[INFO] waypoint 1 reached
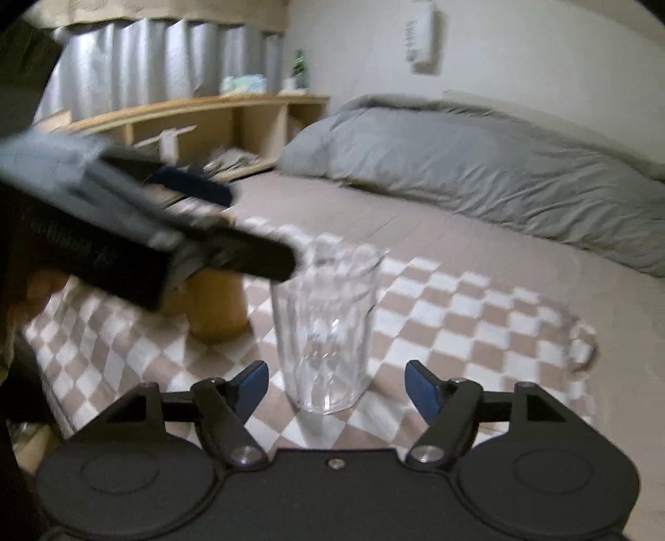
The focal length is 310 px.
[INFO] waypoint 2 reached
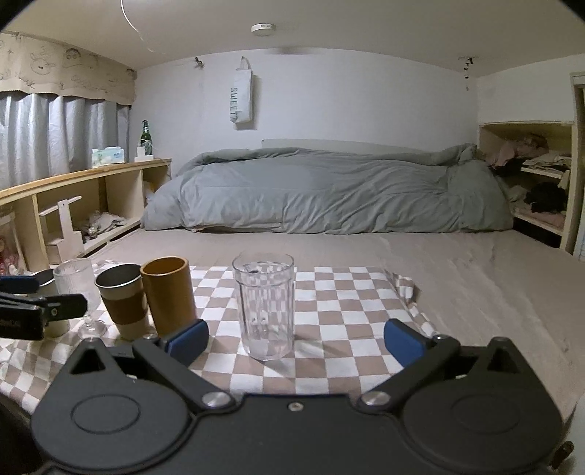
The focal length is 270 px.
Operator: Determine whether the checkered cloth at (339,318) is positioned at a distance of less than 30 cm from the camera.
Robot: no
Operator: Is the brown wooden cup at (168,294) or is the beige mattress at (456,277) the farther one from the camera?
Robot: The beige mattress is the more distant one.
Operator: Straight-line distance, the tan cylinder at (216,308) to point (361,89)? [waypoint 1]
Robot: About 135.8 cm, straight-line.
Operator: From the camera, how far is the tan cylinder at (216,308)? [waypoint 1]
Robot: Its depth is about 27.9 cm.
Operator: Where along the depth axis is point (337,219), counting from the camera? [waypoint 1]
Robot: 79.7 cm from the camera.
